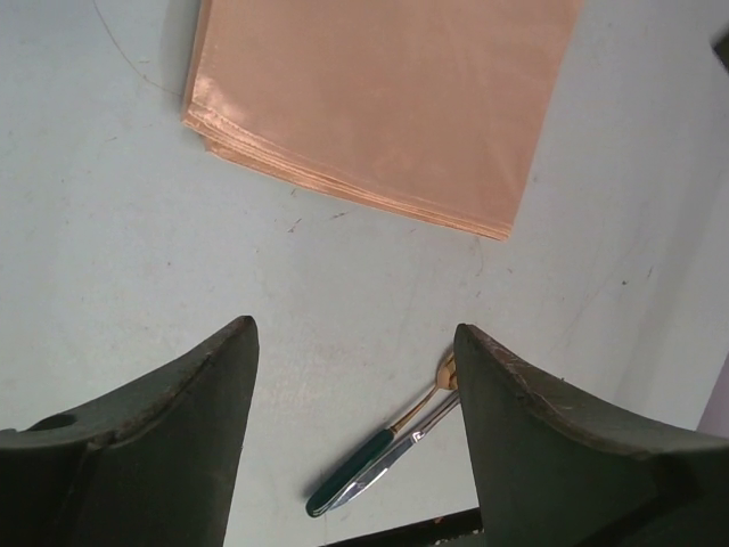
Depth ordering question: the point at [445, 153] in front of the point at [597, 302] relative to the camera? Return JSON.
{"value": true}
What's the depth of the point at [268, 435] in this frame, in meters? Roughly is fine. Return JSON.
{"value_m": 0.33}
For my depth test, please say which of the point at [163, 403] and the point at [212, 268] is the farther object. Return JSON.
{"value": "point at [212, 268]"}
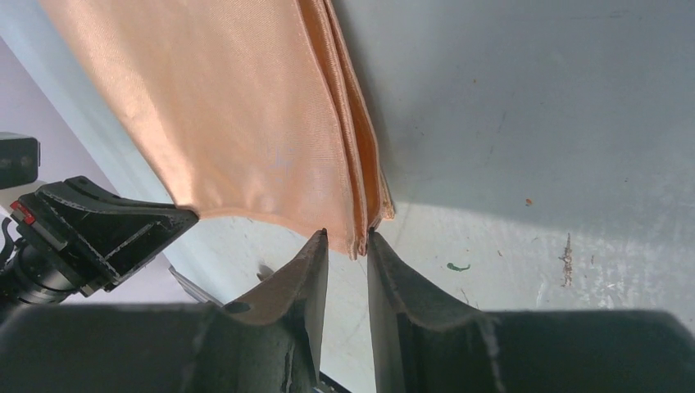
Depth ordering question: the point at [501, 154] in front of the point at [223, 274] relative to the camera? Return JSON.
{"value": true}
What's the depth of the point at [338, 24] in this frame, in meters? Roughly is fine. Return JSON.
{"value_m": 0.12}
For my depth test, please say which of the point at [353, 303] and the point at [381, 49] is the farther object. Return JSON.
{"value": "point at [353, 303]"}
